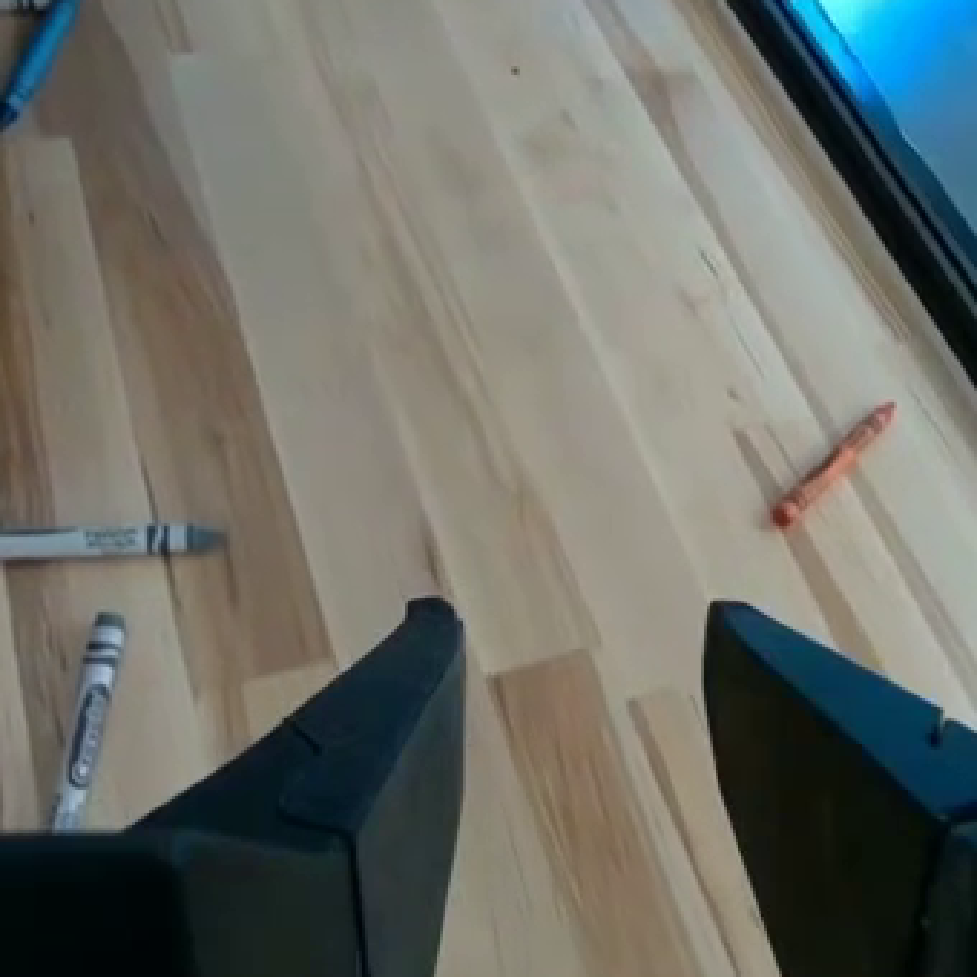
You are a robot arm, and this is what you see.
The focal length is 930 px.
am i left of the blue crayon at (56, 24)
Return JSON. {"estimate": false}
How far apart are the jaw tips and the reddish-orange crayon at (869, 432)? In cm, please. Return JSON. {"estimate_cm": 32.0}
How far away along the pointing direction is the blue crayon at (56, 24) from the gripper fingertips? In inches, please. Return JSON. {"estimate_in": 12.9}
